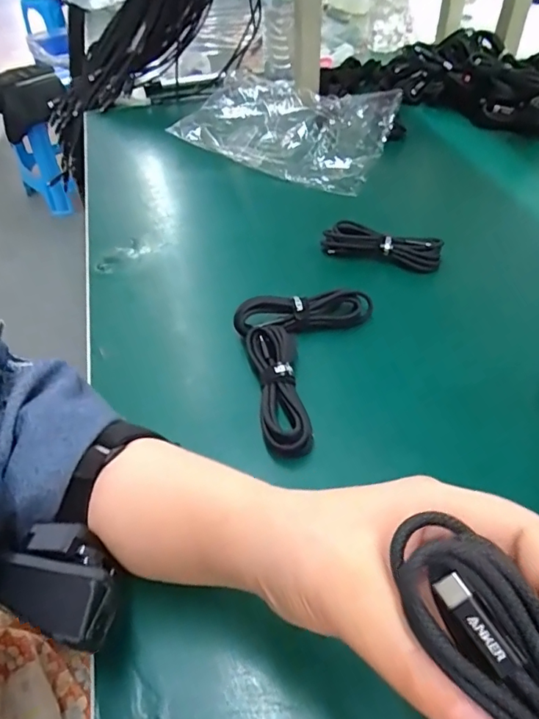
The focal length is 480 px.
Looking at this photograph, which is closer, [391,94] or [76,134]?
[391,94]

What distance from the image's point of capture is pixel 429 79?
721 millimetres

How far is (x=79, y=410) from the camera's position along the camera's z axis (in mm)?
253

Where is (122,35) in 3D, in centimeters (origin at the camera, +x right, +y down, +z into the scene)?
(-22.9, -50.3, 74.9)

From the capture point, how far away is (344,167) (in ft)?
1.979

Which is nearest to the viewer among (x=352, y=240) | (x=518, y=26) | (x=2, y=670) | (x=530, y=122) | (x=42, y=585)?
(x=42, y=585)

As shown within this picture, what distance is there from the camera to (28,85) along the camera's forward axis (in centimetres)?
182.4

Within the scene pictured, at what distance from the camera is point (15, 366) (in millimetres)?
286

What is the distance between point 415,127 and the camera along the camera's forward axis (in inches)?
29.65

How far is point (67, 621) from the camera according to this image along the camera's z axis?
20.4 cm

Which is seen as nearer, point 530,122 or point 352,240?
point 352,240

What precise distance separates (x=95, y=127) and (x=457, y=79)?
53.5 cm

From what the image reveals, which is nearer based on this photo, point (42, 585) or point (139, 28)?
point (42, 585)

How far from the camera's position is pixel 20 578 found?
0.217m

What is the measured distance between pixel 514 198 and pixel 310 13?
387 millimetres

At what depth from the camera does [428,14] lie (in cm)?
92.6

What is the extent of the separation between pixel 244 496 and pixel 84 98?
802 millimetres

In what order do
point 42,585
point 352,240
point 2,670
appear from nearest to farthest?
1. point 42,585
2. point 2,670
3. point 352,240

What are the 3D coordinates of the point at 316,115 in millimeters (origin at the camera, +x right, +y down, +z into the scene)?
(66, -338, 667)

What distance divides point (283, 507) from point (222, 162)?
54.5cm

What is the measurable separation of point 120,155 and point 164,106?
0.583ft

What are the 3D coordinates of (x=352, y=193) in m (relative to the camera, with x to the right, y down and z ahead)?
(0.099, -0.198, 0.575)

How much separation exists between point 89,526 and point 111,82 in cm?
77.0
